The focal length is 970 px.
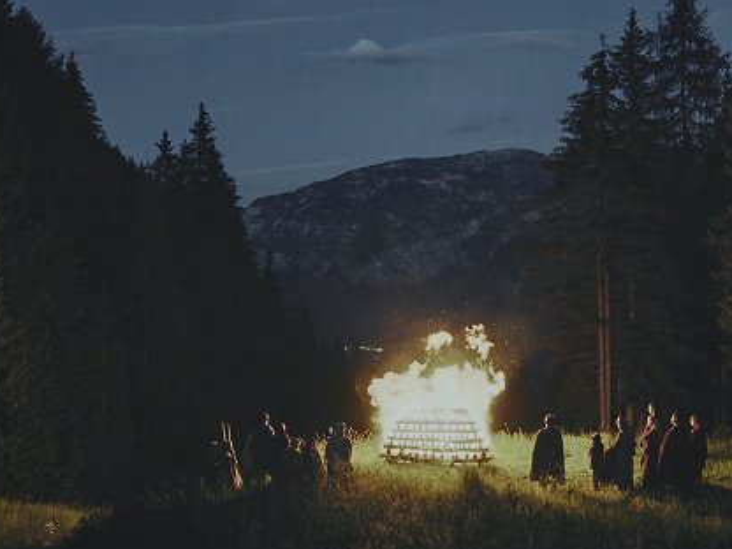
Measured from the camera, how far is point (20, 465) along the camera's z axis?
2582 centimetres

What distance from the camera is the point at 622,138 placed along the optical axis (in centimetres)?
3964

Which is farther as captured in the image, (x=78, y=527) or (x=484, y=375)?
(x=484, y=375)

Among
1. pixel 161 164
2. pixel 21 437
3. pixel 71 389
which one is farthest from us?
pixel 161 164

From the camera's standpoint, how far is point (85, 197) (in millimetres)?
43033

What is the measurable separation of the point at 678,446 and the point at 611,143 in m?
18.4

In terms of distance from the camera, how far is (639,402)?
39.2 metres

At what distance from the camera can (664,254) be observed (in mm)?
37180

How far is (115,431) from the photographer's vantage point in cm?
3924

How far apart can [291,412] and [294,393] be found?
93.3 inches

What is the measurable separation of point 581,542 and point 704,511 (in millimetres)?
4566

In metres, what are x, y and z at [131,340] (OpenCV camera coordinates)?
(-10.55, 2.97, 44.75)

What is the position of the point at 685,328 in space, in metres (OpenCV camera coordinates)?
(12.82, 2.16, 37.99)

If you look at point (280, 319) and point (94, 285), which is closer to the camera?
point (94, 285)

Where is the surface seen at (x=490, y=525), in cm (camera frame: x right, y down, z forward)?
(192, 388, 1494)

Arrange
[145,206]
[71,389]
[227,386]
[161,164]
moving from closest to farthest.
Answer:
[71,389], [145,206], [227,386], [161,164]

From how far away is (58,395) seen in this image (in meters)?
31.9

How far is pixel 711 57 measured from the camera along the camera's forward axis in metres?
49.0

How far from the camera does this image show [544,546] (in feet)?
43.7

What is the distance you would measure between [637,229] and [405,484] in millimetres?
21880

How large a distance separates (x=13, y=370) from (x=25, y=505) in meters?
3.61

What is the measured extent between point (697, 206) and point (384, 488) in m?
26.7
